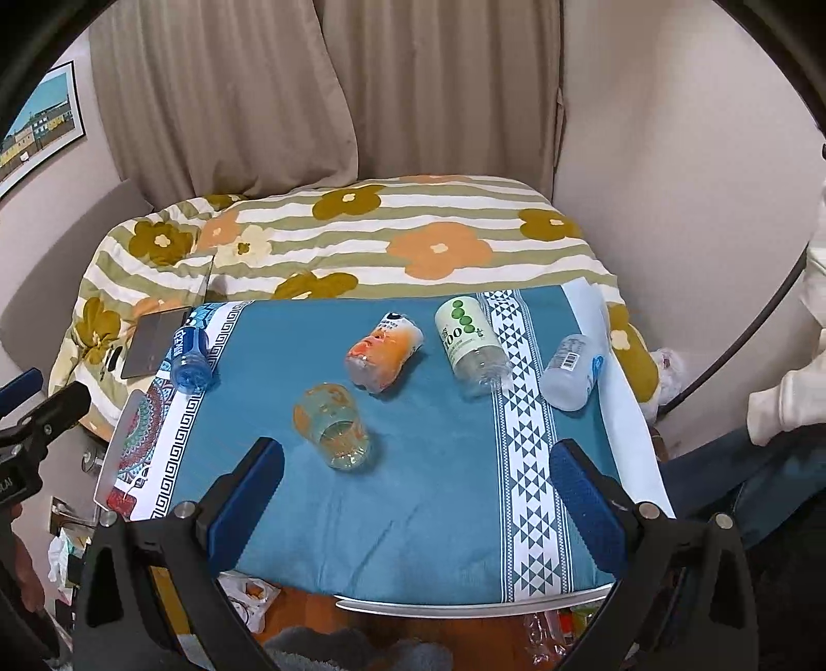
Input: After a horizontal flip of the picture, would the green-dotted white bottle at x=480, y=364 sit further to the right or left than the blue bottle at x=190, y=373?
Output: left
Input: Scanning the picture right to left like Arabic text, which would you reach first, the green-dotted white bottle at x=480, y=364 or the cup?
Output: the green-dotted white bottle
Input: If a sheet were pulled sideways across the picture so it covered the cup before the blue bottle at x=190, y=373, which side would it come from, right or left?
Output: right
